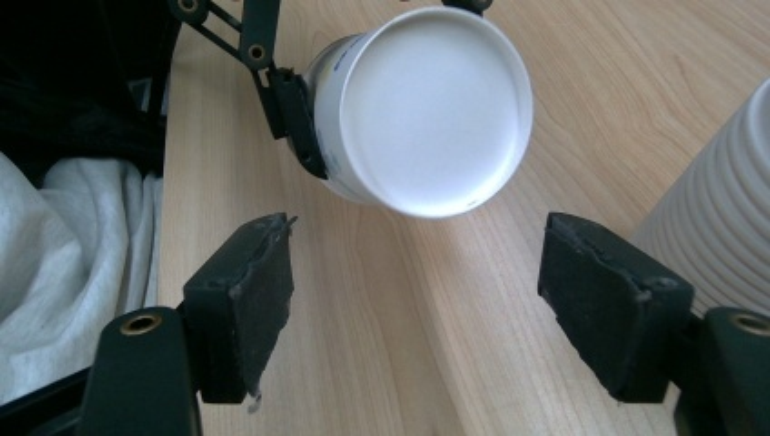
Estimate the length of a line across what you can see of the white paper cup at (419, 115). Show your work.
Physical size ≈ 6.5 cm
Edges: (318, 135), (530, 94)
Size in pixels = √((530 − 318)² + (135 − 94)²) = 216 px
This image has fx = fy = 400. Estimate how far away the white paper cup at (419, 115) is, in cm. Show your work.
Distance = focal length × physical size / size in pixels = 400 × 6.5 / 216 = 12.0 cm
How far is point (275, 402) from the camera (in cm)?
18.2
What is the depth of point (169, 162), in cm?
27.2
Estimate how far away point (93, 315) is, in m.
0.185
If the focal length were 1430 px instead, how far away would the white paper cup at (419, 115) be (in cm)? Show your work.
Distance = focal length × physical size / size in pixels = 1430 × 6.5 / 216 = 43.0 cm
